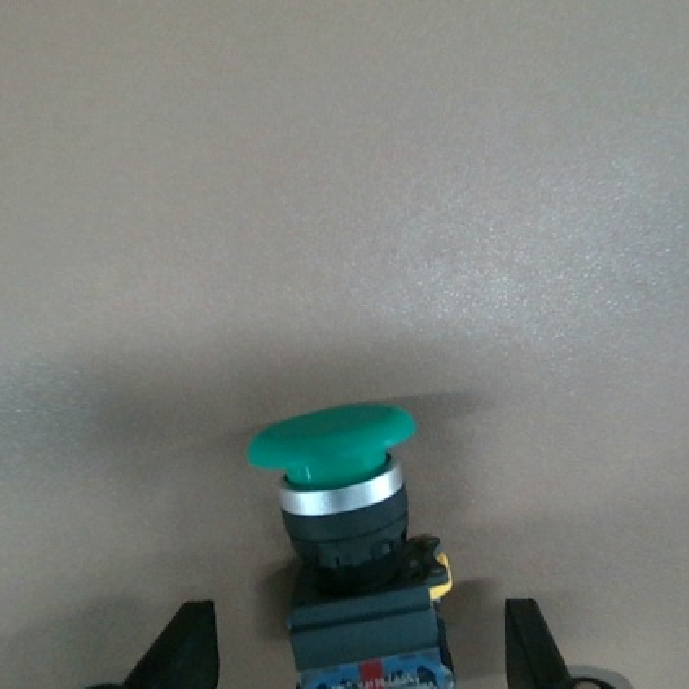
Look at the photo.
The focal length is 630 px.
Can you tell how far the green cap is from the camera in metres? Digits only.
0.140

Measure the green cap for me, longest side. Report lengths in metres. Digits only.
0.037

